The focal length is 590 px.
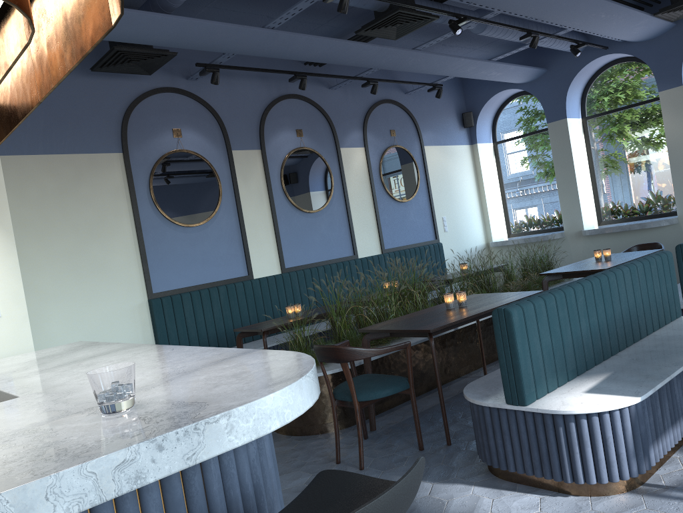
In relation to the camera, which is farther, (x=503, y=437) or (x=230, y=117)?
(x=230, y=117)

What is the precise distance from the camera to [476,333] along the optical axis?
565cm

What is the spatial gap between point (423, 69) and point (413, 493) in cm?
693

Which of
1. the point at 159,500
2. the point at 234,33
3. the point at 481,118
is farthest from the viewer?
the point at 481,118

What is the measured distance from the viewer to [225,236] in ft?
22.2

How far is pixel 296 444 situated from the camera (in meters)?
4.34

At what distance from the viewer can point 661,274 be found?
4209 mm

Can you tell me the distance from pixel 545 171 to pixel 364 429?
22.7 ft

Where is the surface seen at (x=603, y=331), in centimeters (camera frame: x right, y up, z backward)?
(157, -45, -355)

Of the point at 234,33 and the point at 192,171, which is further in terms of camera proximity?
the point at 192,171

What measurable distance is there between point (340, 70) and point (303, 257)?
2.74 m

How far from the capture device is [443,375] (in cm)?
527

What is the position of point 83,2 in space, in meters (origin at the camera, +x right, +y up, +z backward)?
(-0.88, 0.87, -2.02)

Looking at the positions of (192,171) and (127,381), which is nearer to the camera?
(127,381)

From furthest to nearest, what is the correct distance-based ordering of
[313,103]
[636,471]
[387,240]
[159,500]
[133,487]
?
[387,240] → [313,103] → [636,471] → [159,500] → [133,487]

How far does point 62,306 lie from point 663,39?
311 inches

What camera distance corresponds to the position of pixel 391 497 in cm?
108

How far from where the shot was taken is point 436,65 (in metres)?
7.42

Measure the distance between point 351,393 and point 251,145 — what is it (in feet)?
13.9

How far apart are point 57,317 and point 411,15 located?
444 cm

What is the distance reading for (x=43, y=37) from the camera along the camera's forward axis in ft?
7.72

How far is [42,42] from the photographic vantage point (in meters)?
2.37

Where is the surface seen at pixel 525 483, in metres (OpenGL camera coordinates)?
(0.96, -1.19, -3.09)
